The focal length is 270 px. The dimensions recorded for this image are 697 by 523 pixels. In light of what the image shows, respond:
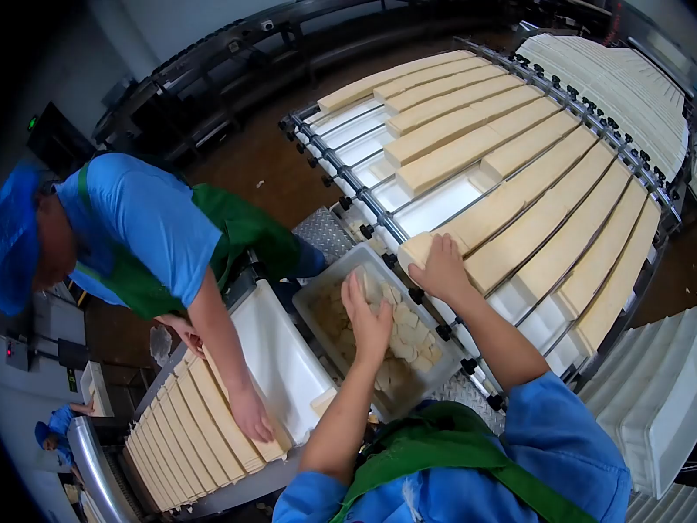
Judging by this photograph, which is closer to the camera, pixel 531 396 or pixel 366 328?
pixel 531 396

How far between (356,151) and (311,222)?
107.0cm

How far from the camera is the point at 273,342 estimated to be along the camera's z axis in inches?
25.34

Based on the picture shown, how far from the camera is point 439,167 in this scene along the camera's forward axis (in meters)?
0.60

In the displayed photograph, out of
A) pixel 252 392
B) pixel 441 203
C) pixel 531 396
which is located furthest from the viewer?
pixel 441 203

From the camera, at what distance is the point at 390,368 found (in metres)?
1.03

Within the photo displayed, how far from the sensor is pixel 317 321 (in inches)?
46.86

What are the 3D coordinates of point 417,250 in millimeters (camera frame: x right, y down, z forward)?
(127, -21, 483)

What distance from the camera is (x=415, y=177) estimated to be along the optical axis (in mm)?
611

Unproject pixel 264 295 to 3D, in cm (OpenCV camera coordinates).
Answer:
(-22.7, 8.8, 69.0)

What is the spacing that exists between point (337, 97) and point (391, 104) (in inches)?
7.99

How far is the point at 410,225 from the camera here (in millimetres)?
607

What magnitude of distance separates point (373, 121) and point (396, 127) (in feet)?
0.50

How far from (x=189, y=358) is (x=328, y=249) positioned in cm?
117.4

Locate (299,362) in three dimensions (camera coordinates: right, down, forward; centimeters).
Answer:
(-12.0, 23.9, 60.2)

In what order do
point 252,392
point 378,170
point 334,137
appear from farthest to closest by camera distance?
1. point 334,137
2. point 378,170
3. point 252,392

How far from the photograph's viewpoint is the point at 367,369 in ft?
1.29

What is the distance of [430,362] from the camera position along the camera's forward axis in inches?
40.47

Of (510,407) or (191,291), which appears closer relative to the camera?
(510,407)

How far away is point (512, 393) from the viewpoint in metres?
0.30

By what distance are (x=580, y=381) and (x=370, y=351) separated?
0.52 m

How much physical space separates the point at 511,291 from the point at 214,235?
63.8cm
